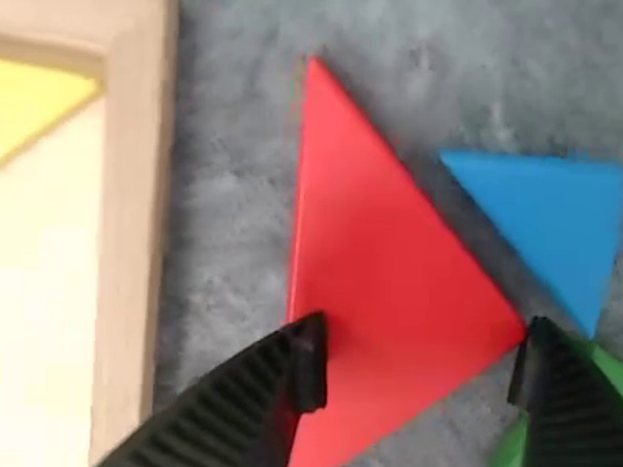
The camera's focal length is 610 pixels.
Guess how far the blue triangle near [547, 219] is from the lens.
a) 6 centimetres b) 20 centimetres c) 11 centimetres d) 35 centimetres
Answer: c
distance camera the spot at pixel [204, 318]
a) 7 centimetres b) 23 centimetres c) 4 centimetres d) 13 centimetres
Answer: d
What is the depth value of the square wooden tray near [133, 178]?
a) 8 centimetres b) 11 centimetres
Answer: b
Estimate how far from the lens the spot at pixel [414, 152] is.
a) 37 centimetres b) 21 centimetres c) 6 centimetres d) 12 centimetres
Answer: d
